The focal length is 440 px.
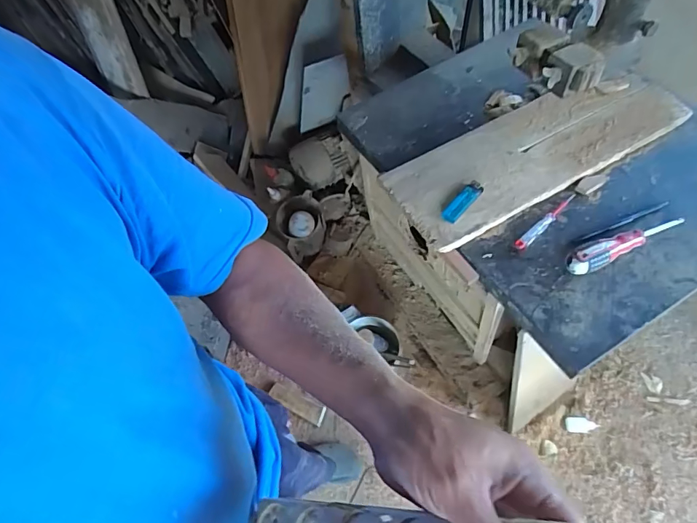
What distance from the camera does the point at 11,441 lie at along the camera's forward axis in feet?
0.598

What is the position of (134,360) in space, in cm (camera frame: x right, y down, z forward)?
(-11.9, 5.5, 24.2)

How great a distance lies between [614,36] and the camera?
58.1cm

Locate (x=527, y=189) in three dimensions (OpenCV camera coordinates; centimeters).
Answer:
(26.9, -10.8, 65.9)

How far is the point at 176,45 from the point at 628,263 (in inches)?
91.95

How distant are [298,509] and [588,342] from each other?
0.409 meters

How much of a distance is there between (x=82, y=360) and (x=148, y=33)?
2405 mm

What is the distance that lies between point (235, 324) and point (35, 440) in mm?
185

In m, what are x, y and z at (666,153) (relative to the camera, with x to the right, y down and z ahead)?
(0.491, -0.167, 0.679)

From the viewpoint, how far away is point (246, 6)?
144.2 centimetres

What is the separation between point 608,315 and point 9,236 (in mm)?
609

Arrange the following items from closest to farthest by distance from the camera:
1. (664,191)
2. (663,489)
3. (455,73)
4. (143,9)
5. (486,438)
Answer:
(486,438)
(664,191)
(455,73)
(663,489)
(143,9)

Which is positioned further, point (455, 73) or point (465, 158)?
point (455, 73)

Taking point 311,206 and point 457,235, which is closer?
point 457,235

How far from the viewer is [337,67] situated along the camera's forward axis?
1.231m

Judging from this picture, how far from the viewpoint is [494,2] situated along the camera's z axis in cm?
142.5

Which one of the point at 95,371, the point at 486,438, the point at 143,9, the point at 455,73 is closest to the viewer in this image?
the point at 95,371

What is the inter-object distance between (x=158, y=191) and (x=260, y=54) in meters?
1.475

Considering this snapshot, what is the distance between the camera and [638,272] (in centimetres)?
58.1

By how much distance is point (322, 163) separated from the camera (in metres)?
1.638

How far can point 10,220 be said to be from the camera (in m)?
0.195

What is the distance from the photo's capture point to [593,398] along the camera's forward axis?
132.3 centimetres

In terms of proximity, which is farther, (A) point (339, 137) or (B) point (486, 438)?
(A) point (339, 137)
